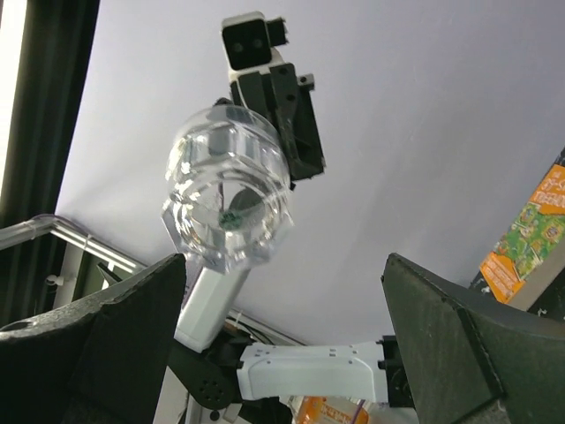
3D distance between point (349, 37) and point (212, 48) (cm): 27.0
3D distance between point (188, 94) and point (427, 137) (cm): 49.1
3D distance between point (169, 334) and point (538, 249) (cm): 50.5
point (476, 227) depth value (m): 0.672
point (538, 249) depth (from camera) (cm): 45.9
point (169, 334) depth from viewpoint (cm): 12.9
